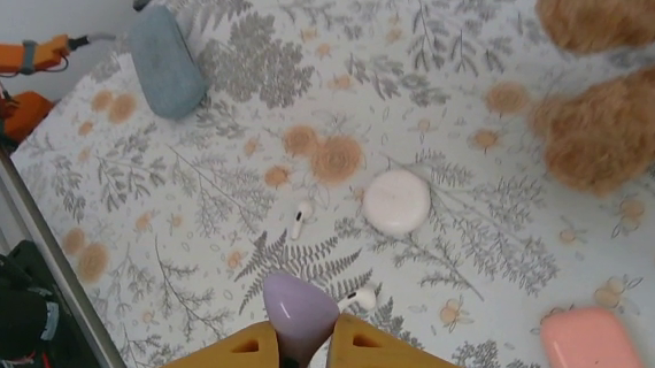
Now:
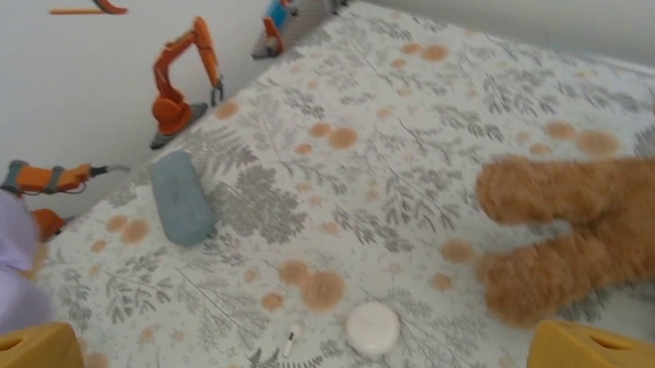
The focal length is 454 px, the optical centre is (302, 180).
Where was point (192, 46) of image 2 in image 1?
out of view
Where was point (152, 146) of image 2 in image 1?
[135, 7]
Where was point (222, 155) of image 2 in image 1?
[210, 6]
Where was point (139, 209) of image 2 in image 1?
[124, 82]
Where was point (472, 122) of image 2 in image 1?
out of view
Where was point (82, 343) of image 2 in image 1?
[79, 234]
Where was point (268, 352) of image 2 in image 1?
[274, 235]
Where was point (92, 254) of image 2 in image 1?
[80, 138]
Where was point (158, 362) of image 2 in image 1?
[157, 251]
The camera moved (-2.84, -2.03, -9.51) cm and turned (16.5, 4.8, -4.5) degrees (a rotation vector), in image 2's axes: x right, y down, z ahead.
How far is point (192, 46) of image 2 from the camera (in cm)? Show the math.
In image 1: out of view, so can't triangulate
Depth ≈ 74.9 cm
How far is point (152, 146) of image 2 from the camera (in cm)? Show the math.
In image 1: (135, 7)
Lens distortion: small
With the camera's turn undone = (135, 7) rotated by (-16.5, -4.8, 4.5) degrees = (112, 129)
Shift in x = 112 - 152 = -40 px
Pixels from centre = 112 - 302 = -190 px
Depth = (focal length × move right - pixels from centre × move ahead) / shift = (454 × (-2.84) - (-190) × (-9.51)) / (-40) = (-1289.36 - 1806.9) / (-40) = -3096.26 / (-40) = 77.4 cm
